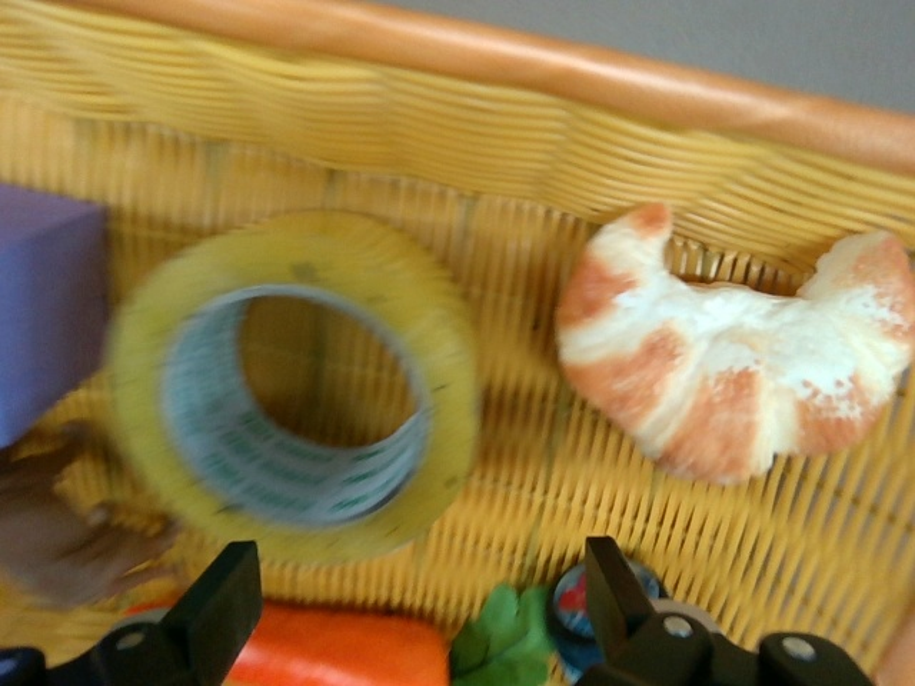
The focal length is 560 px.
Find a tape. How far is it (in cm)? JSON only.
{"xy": [239, 478], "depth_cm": 19.0}
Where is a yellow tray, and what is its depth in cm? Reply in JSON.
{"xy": [202, 117], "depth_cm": 16.4}
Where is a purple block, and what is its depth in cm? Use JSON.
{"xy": [52, 235], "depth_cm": 16.5}
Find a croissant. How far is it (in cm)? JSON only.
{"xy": [722, 378], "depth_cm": 15.5}
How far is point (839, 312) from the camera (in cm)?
15.0
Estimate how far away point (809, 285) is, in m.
0.160
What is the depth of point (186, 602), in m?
0.117
